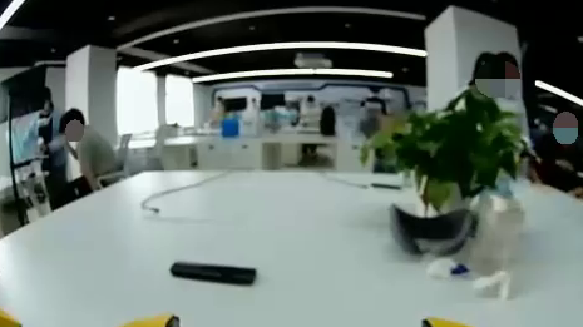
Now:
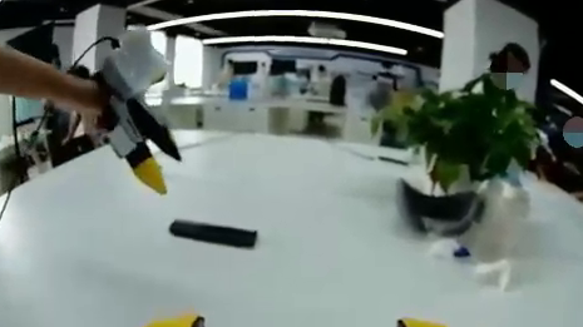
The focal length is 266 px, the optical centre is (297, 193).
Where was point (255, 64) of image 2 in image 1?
[245, 100]
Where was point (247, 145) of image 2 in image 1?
[242, 183]
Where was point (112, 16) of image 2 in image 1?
[102, 57]
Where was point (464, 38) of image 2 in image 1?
[446, 53]
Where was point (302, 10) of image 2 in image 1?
[288, 42]
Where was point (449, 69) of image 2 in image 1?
[435, 86]
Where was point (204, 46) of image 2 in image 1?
[195, 85]
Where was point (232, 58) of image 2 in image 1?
[222, 95]
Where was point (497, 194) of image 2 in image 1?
[489, 208]
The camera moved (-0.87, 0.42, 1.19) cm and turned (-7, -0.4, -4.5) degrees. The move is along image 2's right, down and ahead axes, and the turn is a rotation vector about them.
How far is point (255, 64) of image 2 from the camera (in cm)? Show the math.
In image 1: (245, 100)
Lens distortion: too large to triangulate
Depth by eye ≈ 435.2 cm
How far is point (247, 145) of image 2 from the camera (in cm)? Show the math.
In image 1: (242, 183)
Lens distortion: small
With the camera's turn undone = (242, 183) rotated by (7, 0.4, 4.5) degrees = (245, 146)
Shift in x = 245 - 247 = -2 px, too small to triangulate
Depth by eye ≈ 96.0 cm
